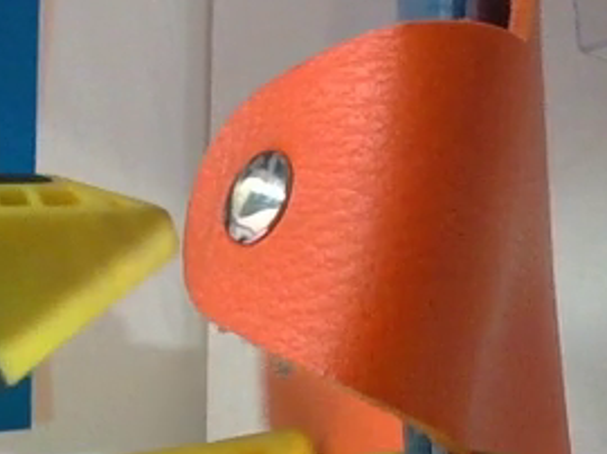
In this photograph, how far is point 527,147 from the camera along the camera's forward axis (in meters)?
0.083

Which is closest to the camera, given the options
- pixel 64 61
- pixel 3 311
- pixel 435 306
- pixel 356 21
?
pixel 435 306

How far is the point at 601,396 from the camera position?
263 mm

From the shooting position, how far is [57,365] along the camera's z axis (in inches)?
28.80

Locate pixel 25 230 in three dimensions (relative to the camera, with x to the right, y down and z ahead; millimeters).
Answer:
(-71, 1, 241)

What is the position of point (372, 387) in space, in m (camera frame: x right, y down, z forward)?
(0.006, 0.013, 0.073)

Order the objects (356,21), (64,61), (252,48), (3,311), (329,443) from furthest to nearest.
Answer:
(64,61) > (252,48) > (356,21) > (3,311) > (329,443)

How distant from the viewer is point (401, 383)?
7.4cm

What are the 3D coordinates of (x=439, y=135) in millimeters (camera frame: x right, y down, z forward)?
(12, -8, 77)

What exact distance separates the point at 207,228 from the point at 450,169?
2.5 cm

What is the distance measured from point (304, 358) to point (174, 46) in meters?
0.718

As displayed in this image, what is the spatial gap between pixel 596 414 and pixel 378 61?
21.5cm

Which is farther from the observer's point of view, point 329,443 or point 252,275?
point 329,443

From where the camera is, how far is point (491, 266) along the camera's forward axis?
0.256 feet

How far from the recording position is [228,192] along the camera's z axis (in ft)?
0.286

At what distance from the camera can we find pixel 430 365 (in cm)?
7.4

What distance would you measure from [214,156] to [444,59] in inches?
1.01

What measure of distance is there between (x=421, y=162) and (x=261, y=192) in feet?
0.053

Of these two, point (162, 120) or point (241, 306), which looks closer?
point (241, 306)

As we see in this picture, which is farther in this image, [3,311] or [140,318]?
[140,318]

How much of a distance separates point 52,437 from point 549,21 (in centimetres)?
57.0

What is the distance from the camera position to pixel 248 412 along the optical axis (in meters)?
0.613

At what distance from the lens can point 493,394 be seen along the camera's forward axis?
82mm
